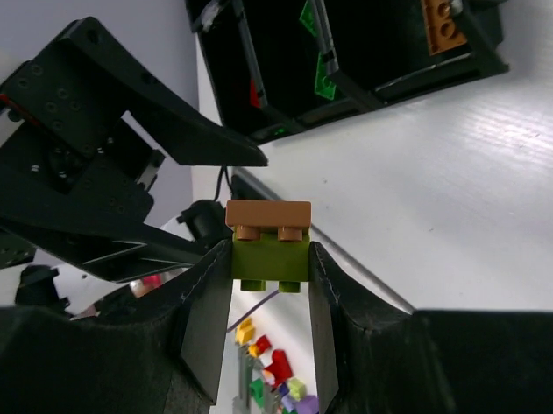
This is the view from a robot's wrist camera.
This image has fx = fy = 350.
**Question:** What distance separates the spot at [296, 291] from the camera?
[A] 84 mm [B] 139 mm
**Answer:** B

**Question:** The yellow-green lego at [271, 263] is how far from the camera?
[A] 136 mm [B] 384 mm [C] 228 mm
**Answer:** A

**Question:** When you look at this photo, can you tell me which of the two, the spot at [492, 194] or the spot at [40, 258], is positioned farther away from the camera that took it?
[A] the spot at [40, 258] [B] the spot at [492, 194]
**Answer:** A

**Question:** Of the spot at [181, 295] and the spot at [255, 52], which has the smaller depth?
[A] the spot at [255, 52] [B] the spot at [181, 295]
**Answer:** B

**Question:** What's nearer the camera in this picture, the spot at [426, 51] or the spot at [60, 80]?
[A] the spot at [60, 80] [B] the spot at [426, 51]
**Answer:** A

**Question:** How far is it from the yellow-green lego at [271, 263] over to the spot at [492, 194]?
[A] 257 mm [B] 94 mm [C] 183 mm [D] 131 mm
**Answer:** A

**Question:** Measure the spot at [181, 295] to the spot at [255, 52], straight line.
[A] 208 mm [B] 364 mm
**Answer:** B

